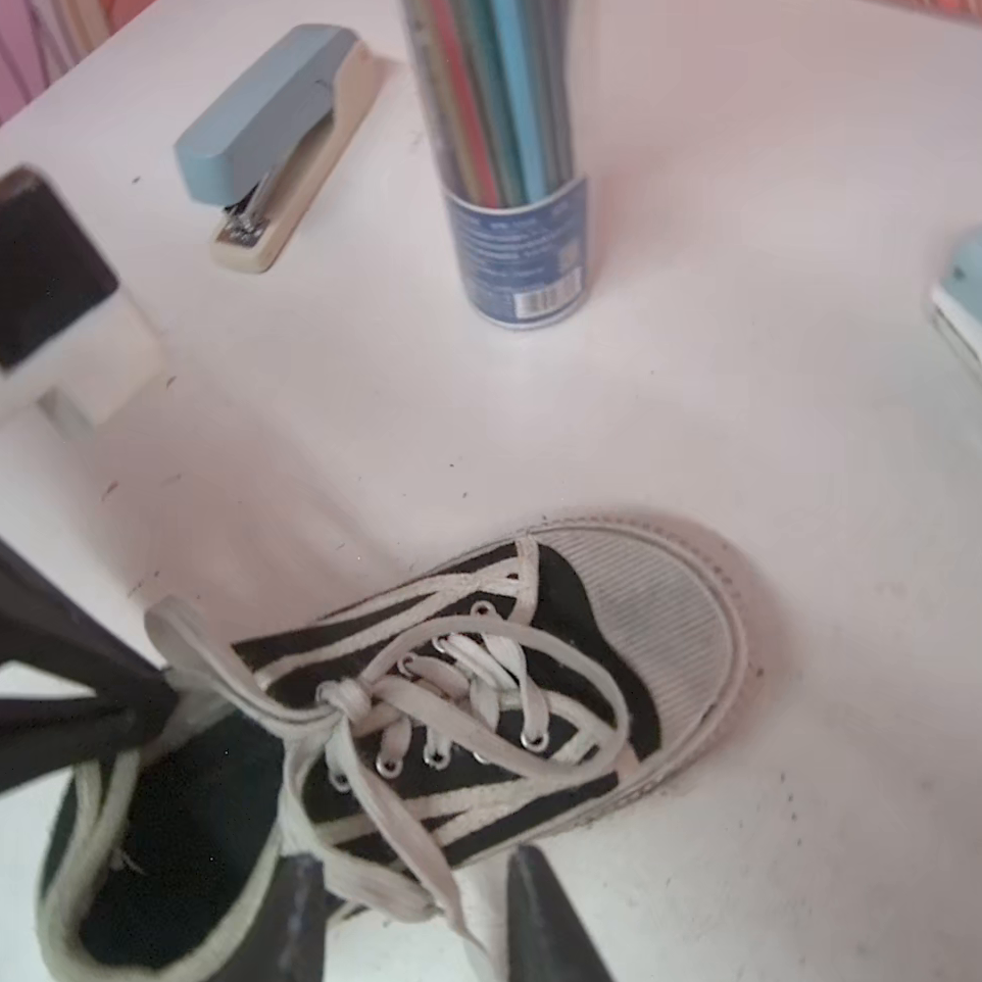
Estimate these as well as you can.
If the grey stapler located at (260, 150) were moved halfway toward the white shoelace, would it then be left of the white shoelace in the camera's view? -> yes
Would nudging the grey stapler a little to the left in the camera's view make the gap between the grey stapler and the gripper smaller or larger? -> larger
